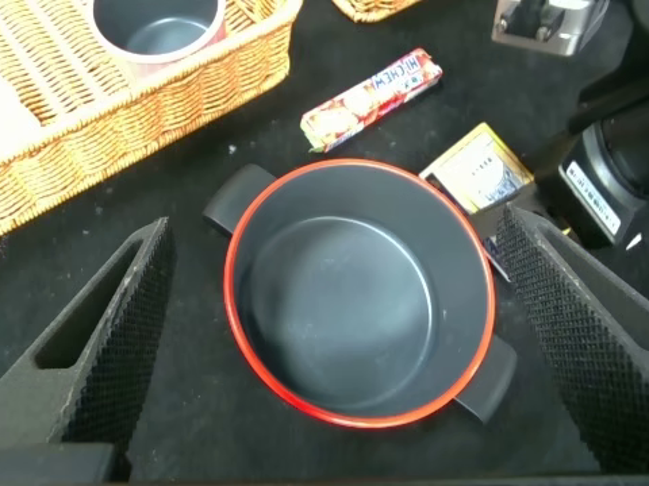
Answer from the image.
[request] Say the depth of the spot at pixel (296,332). Use millimetres.
[reply] 280 mm
[request] How far is the spot at pixel (296,332) located from the spot at pixel (540,255) in millimetres?
[reply] 198 mm
[request] What is the depth value of the spot at pixel (137,392) in millimetres?
[reply] 91 mm
[request] Need to know if the spot at pixel (210,88) is further from the camera than the spot at pixel (375,153). Write 1 for yes and 0 for no.
[reply] 0
